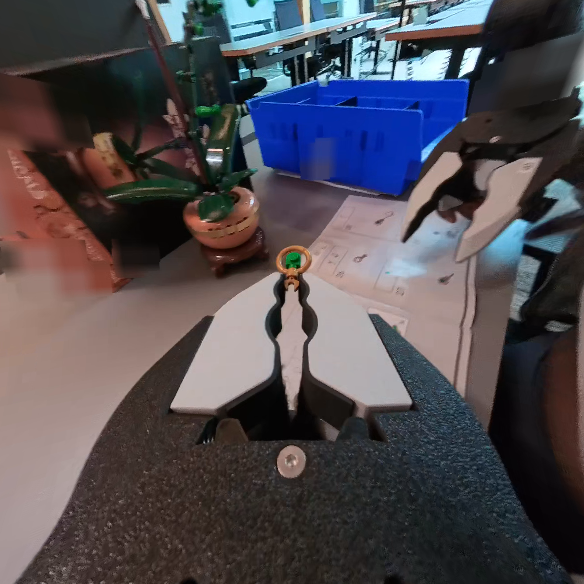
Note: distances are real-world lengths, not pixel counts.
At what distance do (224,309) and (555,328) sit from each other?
1.376ft

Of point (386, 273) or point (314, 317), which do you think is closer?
point (314, 317)

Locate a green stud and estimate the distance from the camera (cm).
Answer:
(292, 263), 13.0 cm

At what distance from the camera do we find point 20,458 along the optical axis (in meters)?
0.181

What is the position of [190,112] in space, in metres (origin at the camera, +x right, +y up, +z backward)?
(-0.086, 0.151, -0.207)

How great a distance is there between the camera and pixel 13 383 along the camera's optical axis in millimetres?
225

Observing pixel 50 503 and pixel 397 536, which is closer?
pixel 397 536

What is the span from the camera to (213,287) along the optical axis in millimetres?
281

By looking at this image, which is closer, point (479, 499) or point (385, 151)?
point (479, 499)

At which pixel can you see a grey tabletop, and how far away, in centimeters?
(79, 332), 25.8 centimeters

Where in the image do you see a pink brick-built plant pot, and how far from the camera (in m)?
(229,238), 0.256 m

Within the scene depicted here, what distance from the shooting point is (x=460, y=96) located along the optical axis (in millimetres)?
387

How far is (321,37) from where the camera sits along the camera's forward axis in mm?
2578

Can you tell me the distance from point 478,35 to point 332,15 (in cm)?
479.0

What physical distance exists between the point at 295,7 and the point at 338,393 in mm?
4375

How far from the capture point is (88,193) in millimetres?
238

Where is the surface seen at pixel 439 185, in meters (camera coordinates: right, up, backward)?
(0.139, 0.101, -0.232)

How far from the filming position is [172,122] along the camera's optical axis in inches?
10.83

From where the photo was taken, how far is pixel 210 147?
256 millimetres

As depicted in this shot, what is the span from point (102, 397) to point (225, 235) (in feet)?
0.587
